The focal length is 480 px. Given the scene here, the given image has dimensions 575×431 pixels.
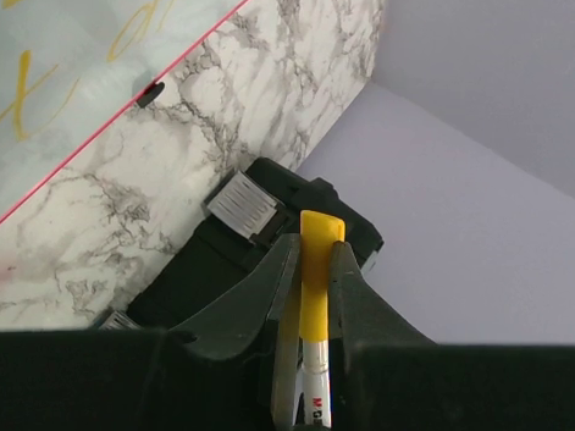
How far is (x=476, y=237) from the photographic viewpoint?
0.839 meters

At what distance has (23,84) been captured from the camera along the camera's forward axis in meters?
0.155

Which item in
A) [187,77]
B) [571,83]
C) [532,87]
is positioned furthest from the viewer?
[532,87]

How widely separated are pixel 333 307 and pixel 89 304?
494mm

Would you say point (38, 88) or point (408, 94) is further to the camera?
point (408, 94)

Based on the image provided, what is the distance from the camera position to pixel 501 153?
34.69 inches

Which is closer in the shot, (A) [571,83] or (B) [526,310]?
(A) [571,83]

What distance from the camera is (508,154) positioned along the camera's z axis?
0.872 meters

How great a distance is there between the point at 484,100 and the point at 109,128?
0.649 m

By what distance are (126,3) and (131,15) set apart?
0.014 m

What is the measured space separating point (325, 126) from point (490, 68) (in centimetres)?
29.7

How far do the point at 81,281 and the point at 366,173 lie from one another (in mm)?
557

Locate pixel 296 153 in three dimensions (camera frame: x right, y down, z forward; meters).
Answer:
(0.016, -0.107, 0.816)

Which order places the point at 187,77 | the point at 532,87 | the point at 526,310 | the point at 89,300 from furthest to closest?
1. the point at 526,310
2. the point at 532,87
3. the point at 89,300
4. the point at 187,77

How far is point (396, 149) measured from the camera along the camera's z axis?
90.7cm

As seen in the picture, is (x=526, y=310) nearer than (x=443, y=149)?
Yes

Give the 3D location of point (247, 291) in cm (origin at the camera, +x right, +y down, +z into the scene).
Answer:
(-0.8, 1.5, 10.0)

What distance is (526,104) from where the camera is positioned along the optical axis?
741 millimetres

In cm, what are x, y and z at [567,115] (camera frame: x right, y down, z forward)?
(43.9, -15.7, 70.5)

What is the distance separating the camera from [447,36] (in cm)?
73.5

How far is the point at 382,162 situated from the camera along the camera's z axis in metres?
0.899

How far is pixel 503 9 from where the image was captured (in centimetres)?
62.9

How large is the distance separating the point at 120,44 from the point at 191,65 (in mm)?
239
